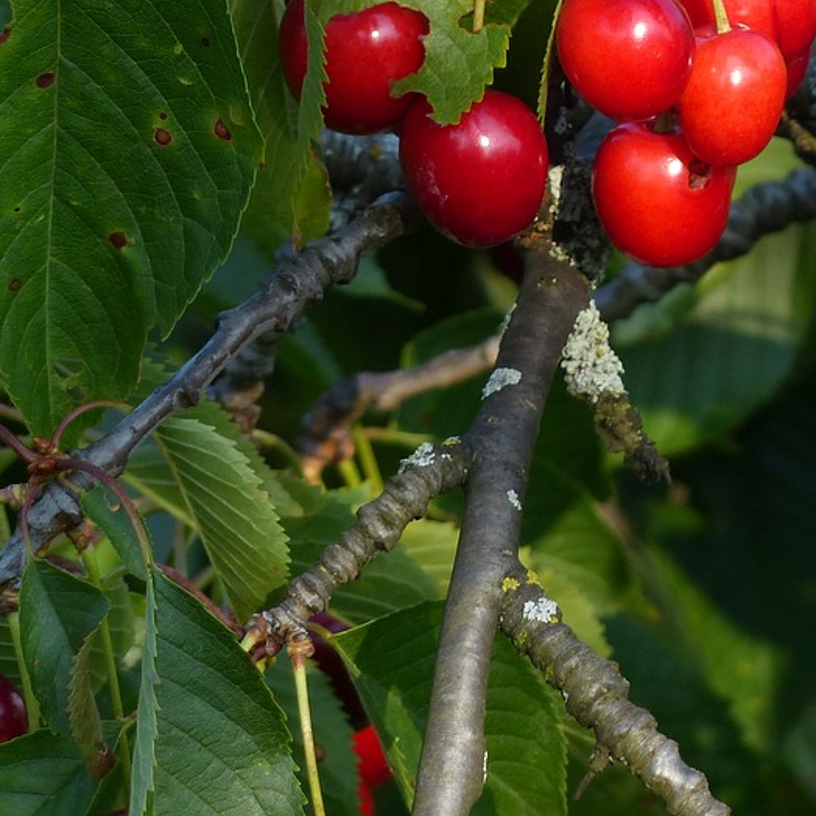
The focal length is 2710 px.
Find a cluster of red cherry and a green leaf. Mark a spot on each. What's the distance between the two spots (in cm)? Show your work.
Cluster of red cherry: at (620, 73), depth: about 39.2 cm
Green leaf: at (81, 49), depth: about 38.1 cm
Offset in the image plane: about 7.6 cm
Depth offset = 39.2 - 38.1 = 1.1 cm
Total distance = sqrt(offset in the image plane^2 + depth offset^2) = sqrt(7.6^2 + 1.1^2) = 7.7 cm
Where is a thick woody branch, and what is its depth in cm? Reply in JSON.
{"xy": [139, 425], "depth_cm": 39.6}
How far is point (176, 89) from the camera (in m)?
0.381
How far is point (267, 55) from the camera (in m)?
0.413
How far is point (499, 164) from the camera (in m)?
0.399
